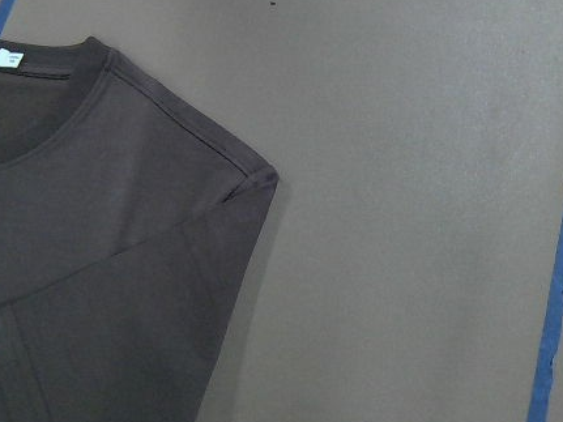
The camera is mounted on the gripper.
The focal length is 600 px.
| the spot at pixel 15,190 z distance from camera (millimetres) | 392 |
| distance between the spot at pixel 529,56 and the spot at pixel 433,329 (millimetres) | 186 |
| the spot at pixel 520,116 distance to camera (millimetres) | 379 |
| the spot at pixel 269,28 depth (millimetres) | 405 |
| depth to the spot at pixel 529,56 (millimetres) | 387 |
